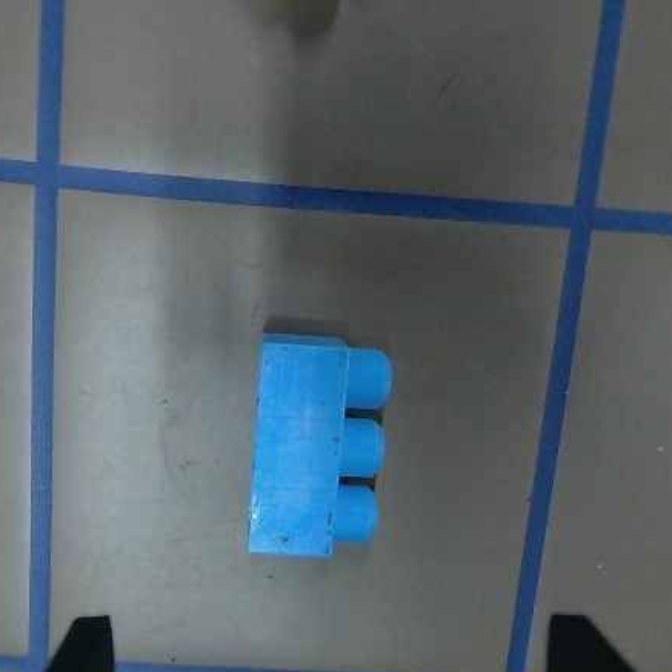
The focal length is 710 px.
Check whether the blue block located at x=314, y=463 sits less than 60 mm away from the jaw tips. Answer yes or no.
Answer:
no
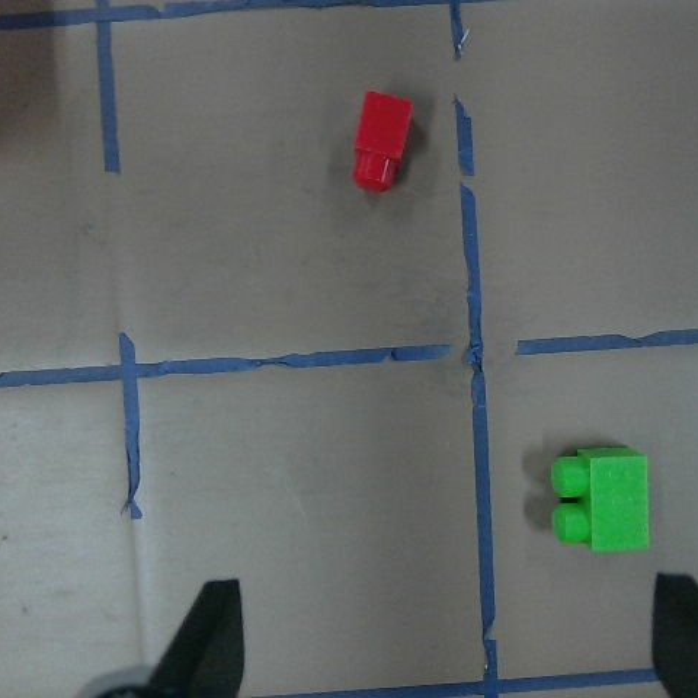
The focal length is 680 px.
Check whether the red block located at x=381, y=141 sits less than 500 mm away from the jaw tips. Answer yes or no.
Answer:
yes
